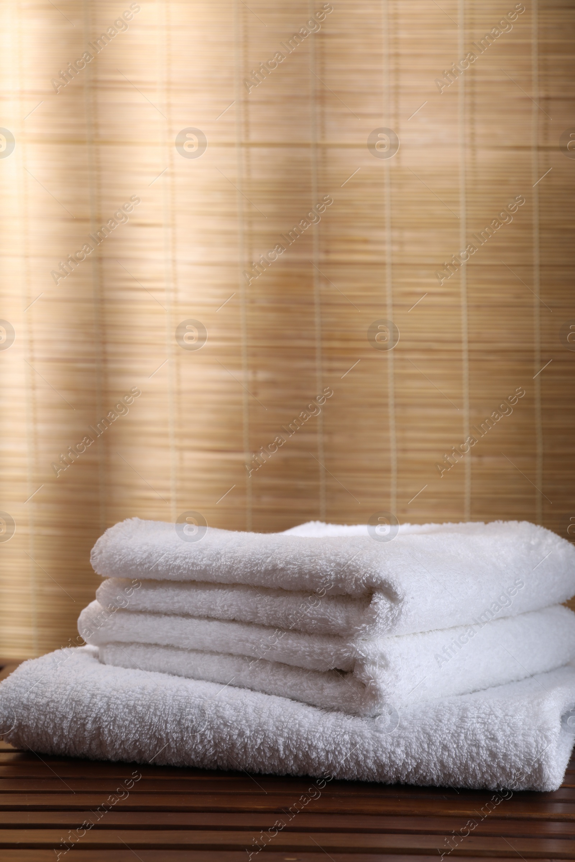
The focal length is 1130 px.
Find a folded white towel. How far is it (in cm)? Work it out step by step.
Position in the image: (237, 605)
Edge pixels: (96, 591), (499, 615)
Size in the image = √((499 − 96)² + (615 − 591)²) = 404 px
Physical size ≈ 27.0 cm
Distance from the camera = focal length × physical size ÷ size in the image = 1130 × 27.0 ÷ 404 = 75.5 cm
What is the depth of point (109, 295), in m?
1.112
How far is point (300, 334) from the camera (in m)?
1.099
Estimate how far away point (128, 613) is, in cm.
80.0
